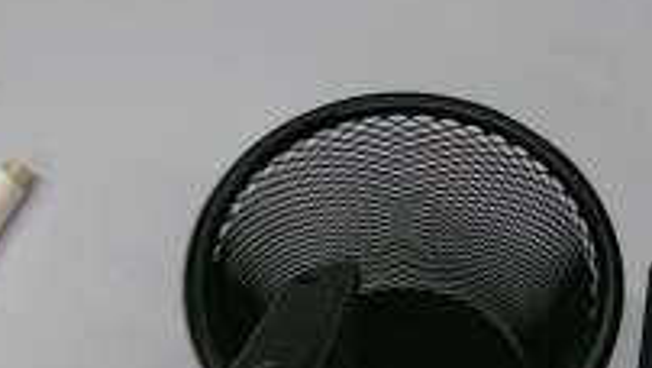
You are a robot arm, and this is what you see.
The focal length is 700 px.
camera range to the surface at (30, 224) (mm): 276
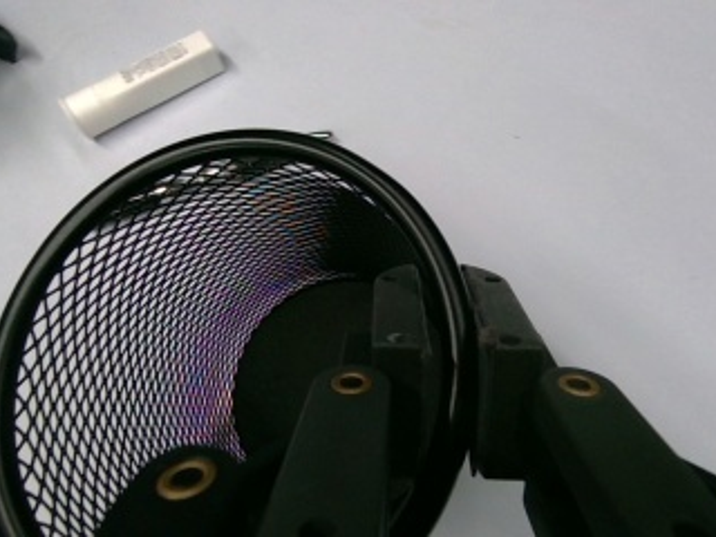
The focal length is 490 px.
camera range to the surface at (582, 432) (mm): 59
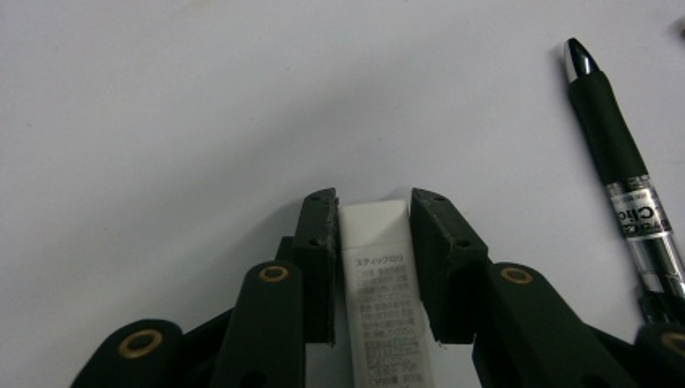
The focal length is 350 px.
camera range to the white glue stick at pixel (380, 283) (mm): 87
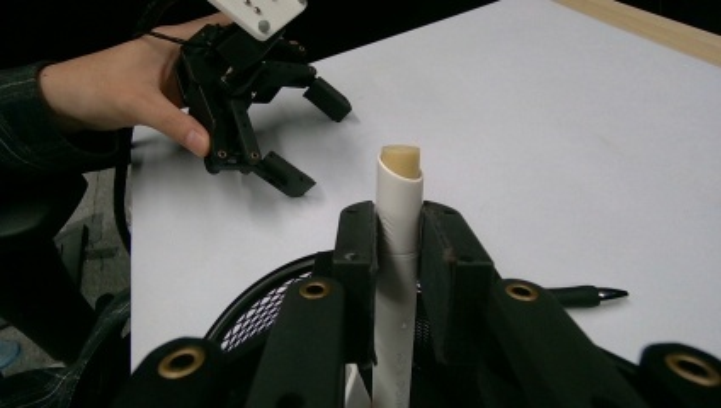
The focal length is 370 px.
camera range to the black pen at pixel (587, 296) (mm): 193
